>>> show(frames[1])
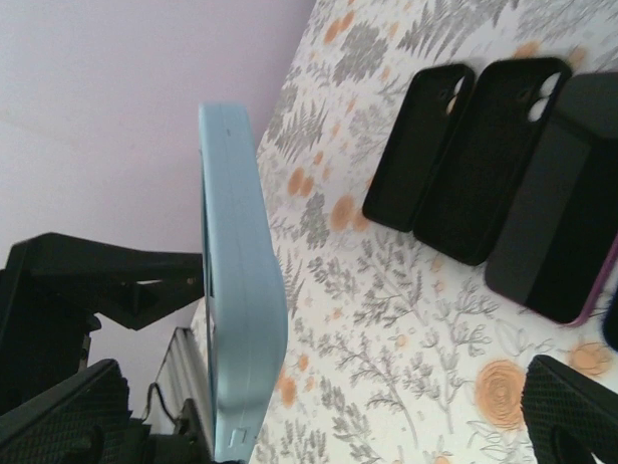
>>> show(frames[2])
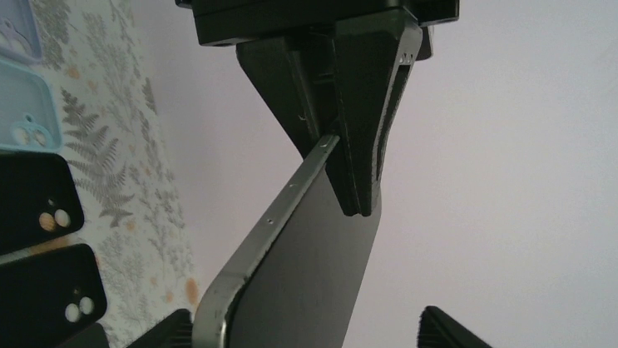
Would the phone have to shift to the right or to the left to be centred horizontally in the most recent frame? right
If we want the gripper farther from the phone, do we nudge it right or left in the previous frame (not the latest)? left
